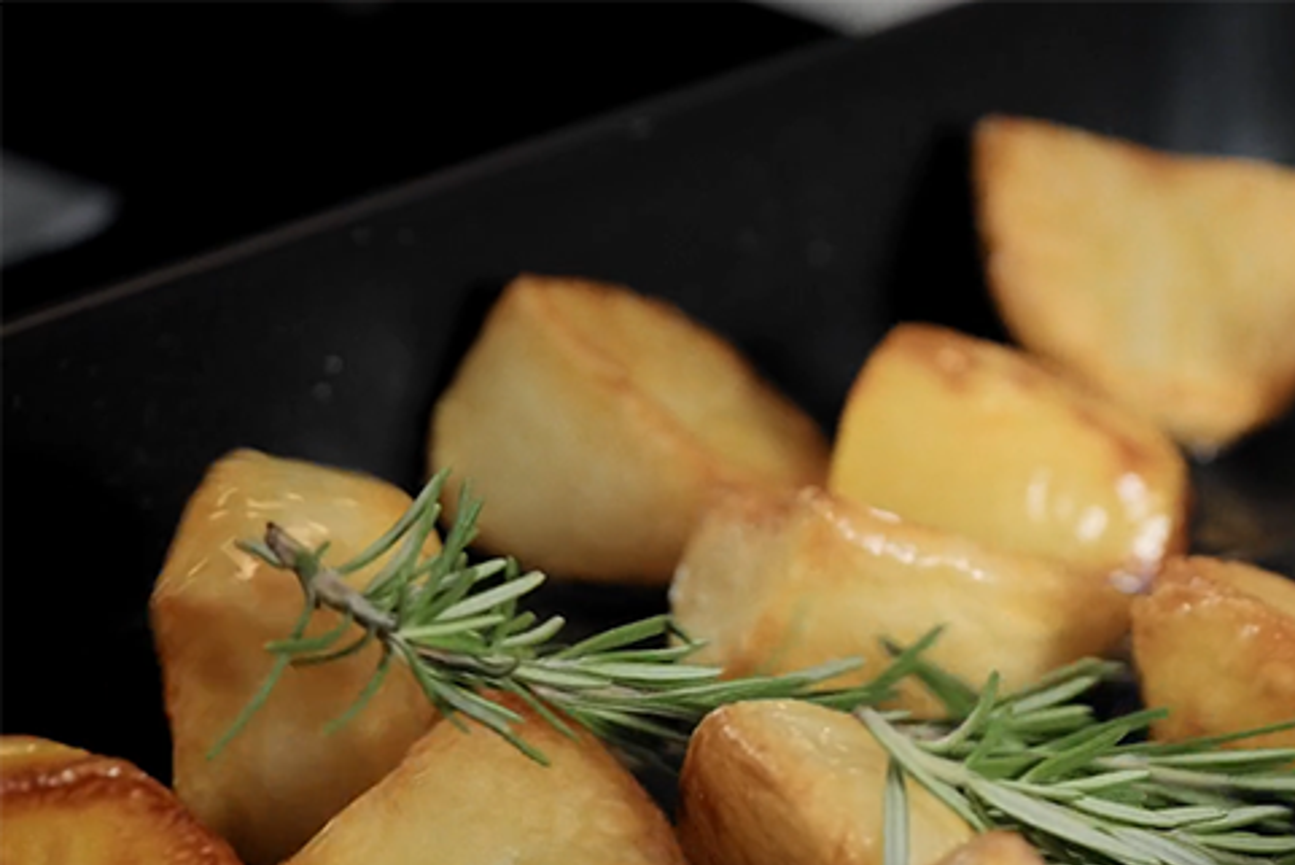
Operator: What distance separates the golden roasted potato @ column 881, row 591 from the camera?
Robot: By my estimate, the golden roasted potato @ column 881, row 591 is 48 centimeters from the camera.
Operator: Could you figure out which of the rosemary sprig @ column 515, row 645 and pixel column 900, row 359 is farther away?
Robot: Comparing how far the rosemary sprig @ column 515, row 645 and pixel column 900, row 359 are from the camera, the farther is pixel column 900, row 359.
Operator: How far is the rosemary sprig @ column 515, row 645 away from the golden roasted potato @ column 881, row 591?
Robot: The distance of the rosemary sprig @ column 515, row 645 from the golden roasted potato @ column 881, row 591 is about 6 centimeters.
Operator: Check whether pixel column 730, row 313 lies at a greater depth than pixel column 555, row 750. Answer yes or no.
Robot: Yes
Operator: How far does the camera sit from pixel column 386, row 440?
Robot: From the lens, pixel column 386, row 440 is about 54 centimeters away.
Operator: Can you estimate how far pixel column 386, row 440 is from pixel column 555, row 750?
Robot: The real-world distance between pixel column 555, row 750 and pixel column 386, row 440 is approximately 11 centimeters.
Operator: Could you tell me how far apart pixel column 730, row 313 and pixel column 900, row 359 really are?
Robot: Measured point to point, pixel column 730, row 313 and pixel column 900, row 359 are 5 centimeters apart.
